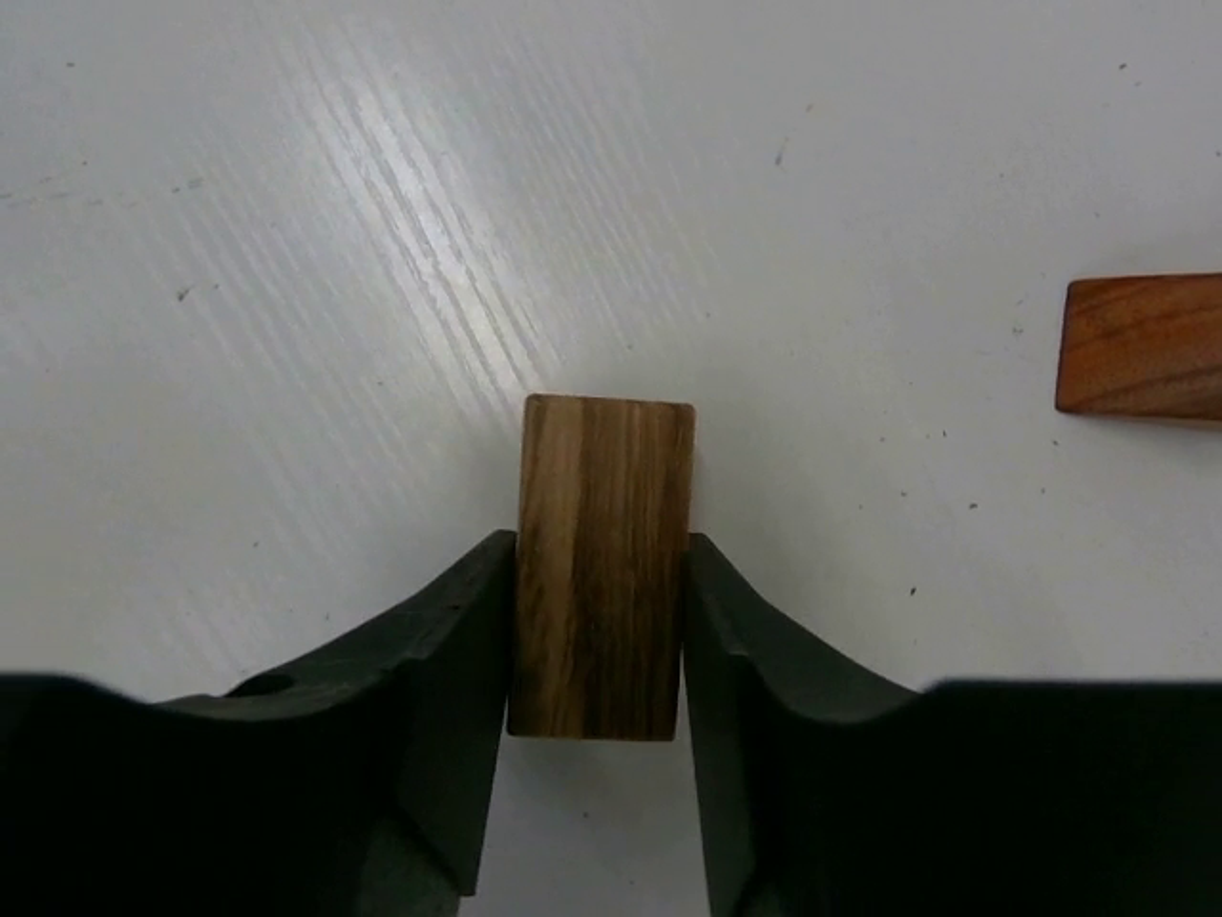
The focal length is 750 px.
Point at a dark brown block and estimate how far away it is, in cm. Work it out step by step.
Position in the image: (604, 463)
Opposite edges: (591, 735), (610, 400)
Size in pixels = √((610 - 591)² + (735 - 400)²) = 336 px
True size ≈ 5.7 cm
Depth = focal length · true size / size in pixels = 750 · 5.7 / 336 = 12.7 cm
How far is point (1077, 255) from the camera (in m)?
0.16
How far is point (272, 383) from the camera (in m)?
0.15
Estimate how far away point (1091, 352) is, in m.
0.16
